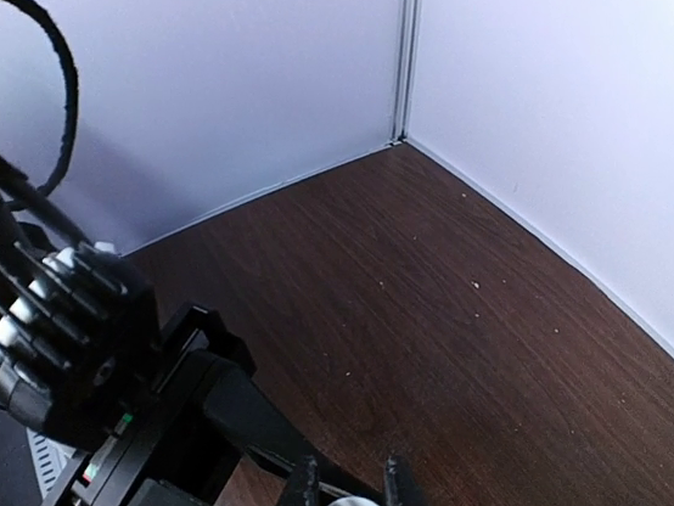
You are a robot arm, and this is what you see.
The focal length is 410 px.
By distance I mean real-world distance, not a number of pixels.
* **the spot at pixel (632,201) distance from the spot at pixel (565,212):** 13 centimetres
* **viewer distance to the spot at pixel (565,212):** 63 centimetres
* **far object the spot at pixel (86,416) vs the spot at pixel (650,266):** The spot at pixel (650,266)
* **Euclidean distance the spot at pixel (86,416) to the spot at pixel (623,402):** 60 centimetres
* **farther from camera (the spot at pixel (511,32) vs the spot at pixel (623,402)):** The spot at pixel (511,32)
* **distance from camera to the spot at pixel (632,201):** 51 centimetres
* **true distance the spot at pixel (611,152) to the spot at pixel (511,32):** 25 centimetres
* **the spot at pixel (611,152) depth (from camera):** 51 centimetres
